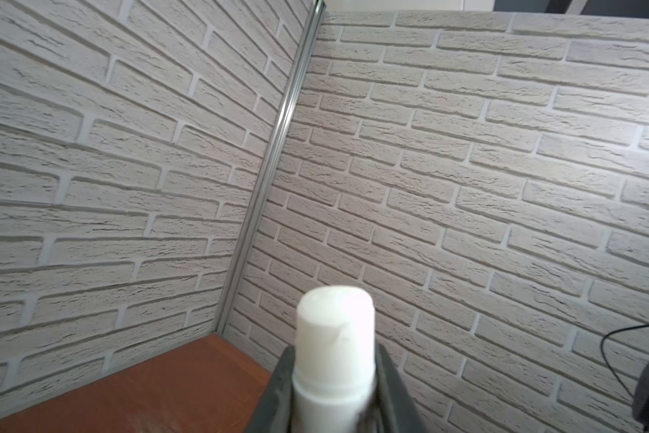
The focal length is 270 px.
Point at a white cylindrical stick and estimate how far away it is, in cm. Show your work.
Pixel: (332, 377)
Edge pixels: (295, 358), (374, 360)
Span in the image = sqrt((374 - 295)^2 + (360 - 358)^2) = 79 px
Physical span: about 2.2 cm
Distance from the camera = focal length * physical span / span in the image = 270 * 2.2 / 79 = 7.5 cm
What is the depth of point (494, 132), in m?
0.58
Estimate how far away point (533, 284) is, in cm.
53.7
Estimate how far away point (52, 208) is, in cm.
41.2
